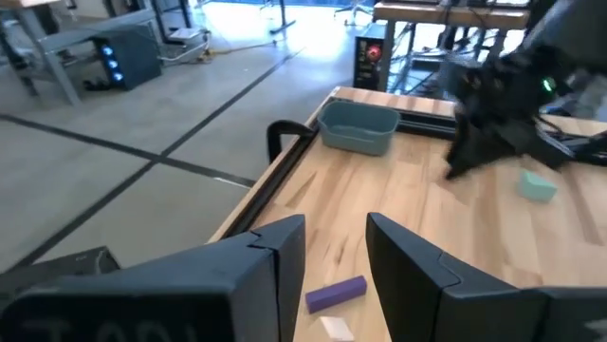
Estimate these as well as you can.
[request] What is the depth value of the teal tray seen at (358,127) in m? Leave out the unit.
[reply] 0.67
[request] What is the depth value of the point at (89,85) in m? Leave out the unit.
[reply] 3.11
[request] What is the depth value of the point at (386,70) in m? Leave out the unit.
[reply] 2.09
